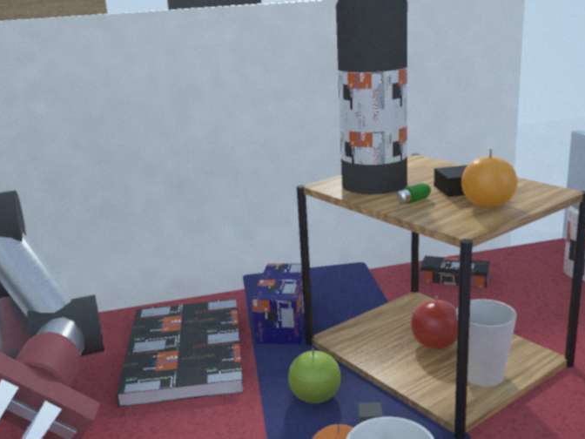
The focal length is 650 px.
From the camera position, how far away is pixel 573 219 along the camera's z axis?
1093mm

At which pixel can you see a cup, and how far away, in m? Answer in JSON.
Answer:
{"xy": [489, 341], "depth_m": 0.800}

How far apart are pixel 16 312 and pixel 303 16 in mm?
733

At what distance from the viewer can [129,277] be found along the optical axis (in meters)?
1.32

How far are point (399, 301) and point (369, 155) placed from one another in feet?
1.09

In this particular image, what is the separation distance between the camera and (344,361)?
0.91m

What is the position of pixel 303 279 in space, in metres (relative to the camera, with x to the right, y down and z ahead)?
(0.016, 0.085, 0.936)

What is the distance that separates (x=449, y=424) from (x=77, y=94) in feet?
2.80

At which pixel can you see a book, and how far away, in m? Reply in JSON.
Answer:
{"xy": [182, 354], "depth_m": 0.933}

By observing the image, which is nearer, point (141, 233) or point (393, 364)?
point (393, 364)

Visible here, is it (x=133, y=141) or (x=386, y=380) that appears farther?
(x=133, y=141)

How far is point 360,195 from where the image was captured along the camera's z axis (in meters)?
0.84

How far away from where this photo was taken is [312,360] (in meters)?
0.82

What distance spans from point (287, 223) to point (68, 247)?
43.9cm

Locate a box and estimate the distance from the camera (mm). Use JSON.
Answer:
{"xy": [450, 270], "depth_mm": 1125}

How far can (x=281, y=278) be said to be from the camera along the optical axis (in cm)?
101.9

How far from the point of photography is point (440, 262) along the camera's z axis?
1151mm

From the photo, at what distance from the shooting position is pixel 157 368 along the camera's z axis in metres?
0.90

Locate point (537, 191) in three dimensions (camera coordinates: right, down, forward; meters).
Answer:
(0.307, -0.035, 0.814)
